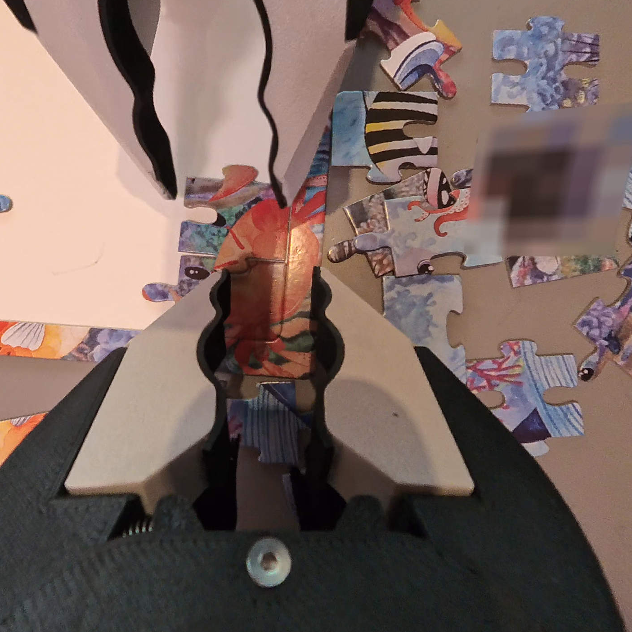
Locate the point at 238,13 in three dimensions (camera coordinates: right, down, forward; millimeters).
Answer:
(-36, -138, 159)

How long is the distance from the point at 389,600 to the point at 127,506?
41 millimetres

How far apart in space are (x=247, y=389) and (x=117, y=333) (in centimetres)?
6.2

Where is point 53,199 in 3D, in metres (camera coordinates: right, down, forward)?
(-0.118, -0.052, 0.147)

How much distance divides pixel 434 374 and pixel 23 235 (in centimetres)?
17.5

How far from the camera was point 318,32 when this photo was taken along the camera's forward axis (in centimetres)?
8.5

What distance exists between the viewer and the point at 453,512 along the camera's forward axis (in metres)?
0.06

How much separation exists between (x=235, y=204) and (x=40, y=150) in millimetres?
92

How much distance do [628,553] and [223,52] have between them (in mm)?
277

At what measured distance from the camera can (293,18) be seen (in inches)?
3.26

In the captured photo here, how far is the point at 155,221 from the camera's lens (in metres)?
0.15

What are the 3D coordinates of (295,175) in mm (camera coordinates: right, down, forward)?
(-8, -50, 127)

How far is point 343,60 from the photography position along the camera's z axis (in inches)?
3.63

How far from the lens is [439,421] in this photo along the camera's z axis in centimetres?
7.7

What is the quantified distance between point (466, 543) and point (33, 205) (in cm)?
19.2

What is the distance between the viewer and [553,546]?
60 millimetres

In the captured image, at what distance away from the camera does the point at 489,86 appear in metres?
0.17

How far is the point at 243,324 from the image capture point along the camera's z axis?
0.509 ft
